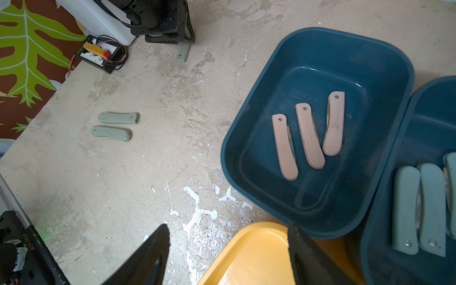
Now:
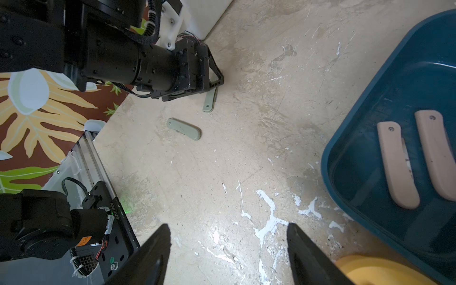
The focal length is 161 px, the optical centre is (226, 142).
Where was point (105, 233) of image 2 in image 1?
[15, 270]
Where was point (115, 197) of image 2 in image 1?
[30, 225]
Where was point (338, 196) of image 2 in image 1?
[233, 179]
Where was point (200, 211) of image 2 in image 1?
[130, 219]
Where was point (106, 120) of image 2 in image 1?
[15, 138]
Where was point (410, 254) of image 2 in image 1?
[277, 212]
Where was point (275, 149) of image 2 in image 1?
[198, 147]
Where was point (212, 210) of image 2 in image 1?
[142, 215]
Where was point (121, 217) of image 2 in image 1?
[38, 246]
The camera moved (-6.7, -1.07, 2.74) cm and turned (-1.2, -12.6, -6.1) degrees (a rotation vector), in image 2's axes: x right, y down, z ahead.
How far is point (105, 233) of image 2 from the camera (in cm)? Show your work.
In image 1: (15, 270)
Lens distortion: small, but non-square pixels can throw off triangulation
Depth: about 32.2 cm
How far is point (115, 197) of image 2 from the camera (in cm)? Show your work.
In image 1: (30, 225)
Lens distortion: small, but non-square pixels can throw off triangulation
Depth: about 37.0 cm
